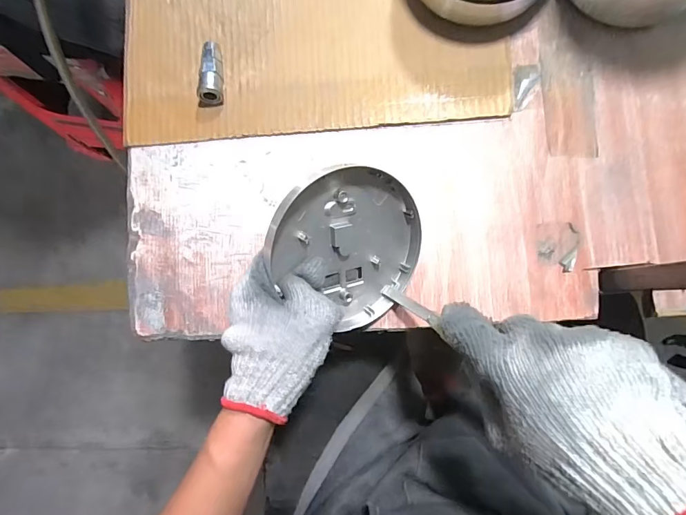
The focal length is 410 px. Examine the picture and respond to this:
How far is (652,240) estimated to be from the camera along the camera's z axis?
365mm

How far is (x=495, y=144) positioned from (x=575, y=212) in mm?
95

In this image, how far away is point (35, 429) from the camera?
1.018 metres

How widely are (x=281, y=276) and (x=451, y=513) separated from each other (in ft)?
0.843

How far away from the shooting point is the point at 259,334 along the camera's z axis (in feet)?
0.951

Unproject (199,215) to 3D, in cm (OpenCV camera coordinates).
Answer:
(-13.9, -4.0, 39.4)

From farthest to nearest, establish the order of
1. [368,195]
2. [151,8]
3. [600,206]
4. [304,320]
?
[151,8], [600,206], [368,195], [304,320]

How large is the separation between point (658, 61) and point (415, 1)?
235 mm

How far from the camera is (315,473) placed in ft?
1.388

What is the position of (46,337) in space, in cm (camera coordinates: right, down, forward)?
(-80.9, 21.8, 111.5)

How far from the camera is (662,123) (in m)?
0.375

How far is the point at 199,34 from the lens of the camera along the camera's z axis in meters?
0.407

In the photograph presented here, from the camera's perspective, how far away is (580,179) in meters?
0.375

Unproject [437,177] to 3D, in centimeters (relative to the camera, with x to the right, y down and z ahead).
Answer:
(8.9, -7.6, 38.5)

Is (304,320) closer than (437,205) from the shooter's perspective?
Yes

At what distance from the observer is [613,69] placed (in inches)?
15.06

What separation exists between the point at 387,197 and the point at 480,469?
27.4 cm

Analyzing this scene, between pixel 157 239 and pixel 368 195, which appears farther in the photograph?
pixel 157 239

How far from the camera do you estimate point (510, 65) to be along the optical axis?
387mm

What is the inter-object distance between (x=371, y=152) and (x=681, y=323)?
1256 mm

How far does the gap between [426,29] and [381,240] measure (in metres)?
0.214

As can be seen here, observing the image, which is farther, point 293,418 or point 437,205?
point 293,418

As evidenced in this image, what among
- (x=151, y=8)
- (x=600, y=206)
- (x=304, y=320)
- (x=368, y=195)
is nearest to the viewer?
(x=304, y=320)
